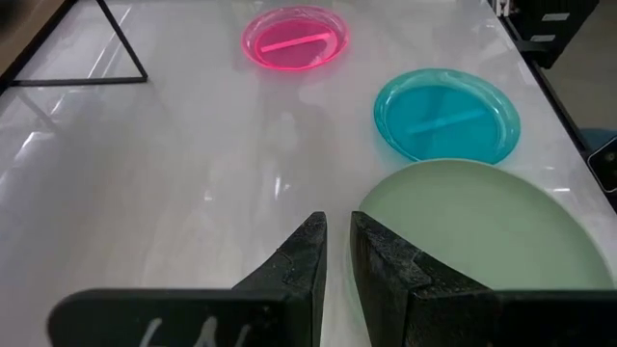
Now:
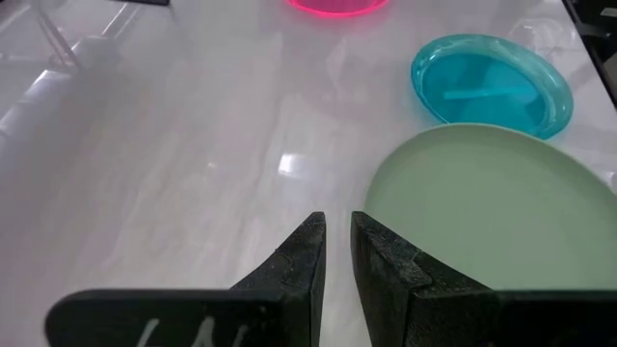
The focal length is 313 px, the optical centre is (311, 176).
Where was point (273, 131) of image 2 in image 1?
[255, 188]
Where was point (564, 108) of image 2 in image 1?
[512, 130]
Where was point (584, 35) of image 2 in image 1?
[524, 51]
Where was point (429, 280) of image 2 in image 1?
on the gripper
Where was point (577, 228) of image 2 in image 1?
[534, 243]
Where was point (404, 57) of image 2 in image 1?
[366, 98]
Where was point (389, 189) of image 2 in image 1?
hidden
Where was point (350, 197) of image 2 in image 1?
[331, 241]
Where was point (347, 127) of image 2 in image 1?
[322, 175]
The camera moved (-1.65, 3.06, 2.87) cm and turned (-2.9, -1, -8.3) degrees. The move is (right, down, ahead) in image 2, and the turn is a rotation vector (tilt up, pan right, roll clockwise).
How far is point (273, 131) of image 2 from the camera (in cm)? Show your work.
Match in image 1: (255, 188)
Lens distortion: small
With the camera's turn undone = (255, 188) rotated by (2.9, 1, 8.3) degrees = (261, 164)
Disparity in y = 164 - 131 = 33 px
Pixels from centre = 164 - 176 = -12 px
Depth = (focal length · move down - pixels from centre · move ahead) / disparity = (313 · 3.06 - (-12) · 2.87) / 33 = (957.78 - (-34.44)) / 33 = 992.22 / 33 = 30.1 cm
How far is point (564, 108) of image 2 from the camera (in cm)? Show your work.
Match in image 1: (512, 130)
Lens distortion: small
With the camera's turn undone = (512, 130) rotated by (2.9, 1, 8.3) degrees = (527, 144)
Disparity in x = 527 - 564 = -37 px
Pixels from centre = 527 - 311 = 216 px
Depth = (focal length · move right - pixels from centre · move ahead) / disparity = (313 · (-1.65) - 216 · 2.87) / (-37) = (-516.45 - 619.92) / (-37) = -1136.37 / (-37) = 30.7 cm
